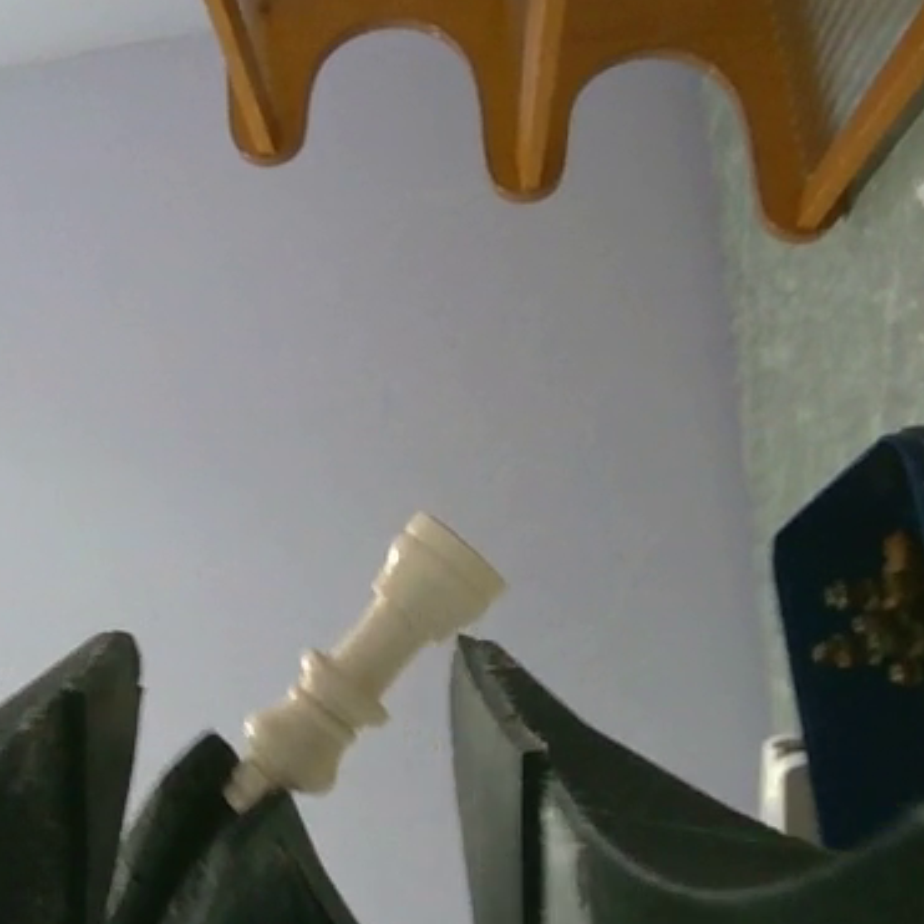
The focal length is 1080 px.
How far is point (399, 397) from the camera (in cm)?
82.9
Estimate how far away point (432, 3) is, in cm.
58.5
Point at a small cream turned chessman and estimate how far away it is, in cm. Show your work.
Position in the image: (439, 584)
Edges: (238, 810), (466, 544)
Size in the image = sqrt((466 - 238)^2 + (810 - 544)^2) = 350 px
Physical size: about 5.3 cm
Depth = focal length * physical size / size in the image = 1080 * 5.3 / 350 = 16.4 cm
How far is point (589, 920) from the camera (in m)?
0.067
